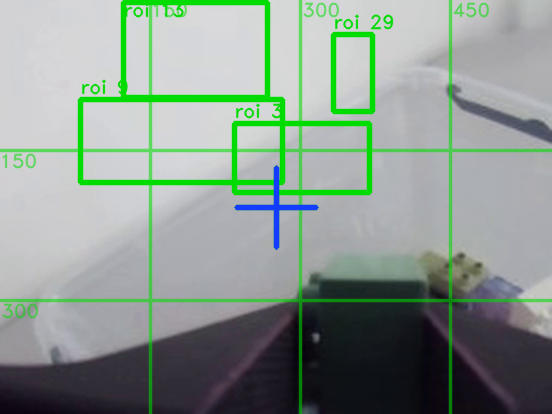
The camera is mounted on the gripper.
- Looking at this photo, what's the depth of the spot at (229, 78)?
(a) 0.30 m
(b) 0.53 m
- (b)
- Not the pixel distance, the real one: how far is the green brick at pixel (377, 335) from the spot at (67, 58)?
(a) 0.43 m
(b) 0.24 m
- (a)
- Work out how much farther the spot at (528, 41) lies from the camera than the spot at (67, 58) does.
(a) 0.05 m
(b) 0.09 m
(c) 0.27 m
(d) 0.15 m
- (c)
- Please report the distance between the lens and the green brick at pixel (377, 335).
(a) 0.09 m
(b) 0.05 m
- (a)
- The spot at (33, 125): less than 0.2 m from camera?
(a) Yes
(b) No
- (b)
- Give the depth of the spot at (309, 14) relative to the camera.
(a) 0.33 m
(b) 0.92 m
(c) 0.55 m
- (c)
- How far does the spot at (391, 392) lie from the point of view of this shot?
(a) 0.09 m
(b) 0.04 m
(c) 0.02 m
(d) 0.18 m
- (a)
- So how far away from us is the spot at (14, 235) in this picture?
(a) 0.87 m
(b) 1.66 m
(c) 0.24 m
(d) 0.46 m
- (d)
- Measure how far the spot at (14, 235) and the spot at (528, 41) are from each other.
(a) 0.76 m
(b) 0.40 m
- (a)
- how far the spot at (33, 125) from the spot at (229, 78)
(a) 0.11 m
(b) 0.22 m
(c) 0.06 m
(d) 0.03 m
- (b)
